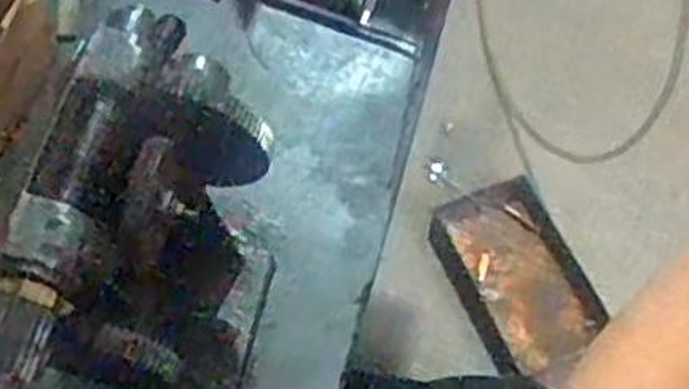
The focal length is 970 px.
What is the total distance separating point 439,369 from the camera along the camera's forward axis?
1.082m

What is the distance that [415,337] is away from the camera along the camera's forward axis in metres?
1.089

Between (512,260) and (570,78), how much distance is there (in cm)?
27.4

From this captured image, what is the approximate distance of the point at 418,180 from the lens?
3.829ft

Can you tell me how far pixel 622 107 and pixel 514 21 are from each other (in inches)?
7.88

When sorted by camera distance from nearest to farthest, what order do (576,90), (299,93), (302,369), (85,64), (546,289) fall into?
(85,64), (302,369), (299,93), (546,289), (576,90)

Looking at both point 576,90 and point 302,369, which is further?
point 576,90

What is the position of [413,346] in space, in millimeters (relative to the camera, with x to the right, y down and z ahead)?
(78, 171, 1086)

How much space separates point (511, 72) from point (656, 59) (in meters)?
0.183

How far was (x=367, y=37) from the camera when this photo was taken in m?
0.552

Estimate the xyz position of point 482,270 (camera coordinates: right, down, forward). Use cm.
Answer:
(16.1, 8.8, 112.5)

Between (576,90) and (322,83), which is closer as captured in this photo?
(322,83)

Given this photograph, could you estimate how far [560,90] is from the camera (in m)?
1.249

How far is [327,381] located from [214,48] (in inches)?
7.89

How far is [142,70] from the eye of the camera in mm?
334

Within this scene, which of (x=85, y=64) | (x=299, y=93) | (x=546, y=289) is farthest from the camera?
(x=546, y=289)

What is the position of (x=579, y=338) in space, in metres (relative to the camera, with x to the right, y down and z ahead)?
(0.262, 0.161, 1.069)

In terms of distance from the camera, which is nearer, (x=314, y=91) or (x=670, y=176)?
(x=314, y=91)

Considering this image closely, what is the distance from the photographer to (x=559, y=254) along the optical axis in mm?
1136

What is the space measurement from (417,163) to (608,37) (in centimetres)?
28.9

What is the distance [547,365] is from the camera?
1.059 metres

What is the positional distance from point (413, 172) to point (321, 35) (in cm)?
63.3

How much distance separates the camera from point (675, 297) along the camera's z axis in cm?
36.5
